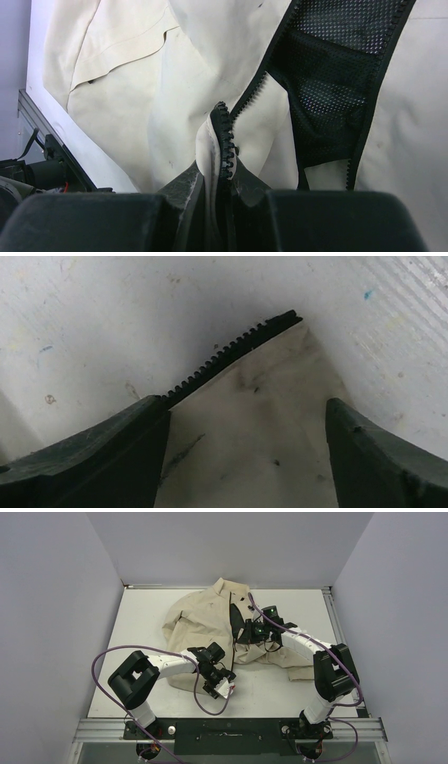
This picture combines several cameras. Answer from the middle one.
lateral move to align with the jacket @ [255, 444] (millimeters; count right as positive)	+5
